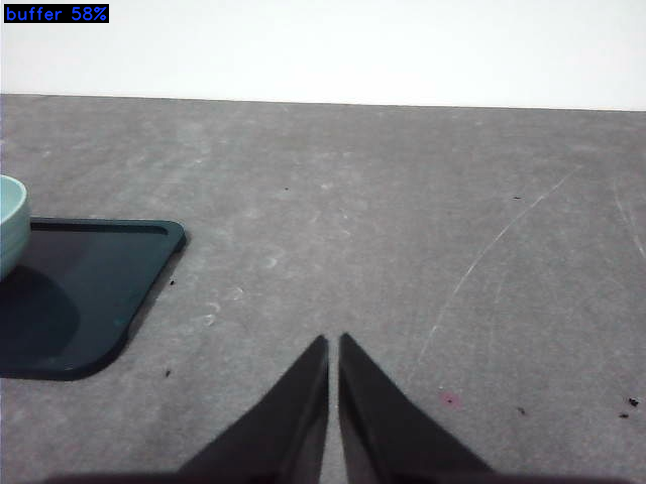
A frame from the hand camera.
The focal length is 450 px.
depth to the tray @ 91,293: 31.1 cm
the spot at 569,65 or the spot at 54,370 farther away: the spot at 569,65
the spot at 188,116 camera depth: 63.0 cm
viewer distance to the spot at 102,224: 37.9 cm
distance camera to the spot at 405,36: 61.7 cm
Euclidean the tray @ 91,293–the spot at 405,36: 51.0 cm
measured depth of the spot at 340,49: 63.2 cm
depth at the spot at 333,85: 65.7 cm
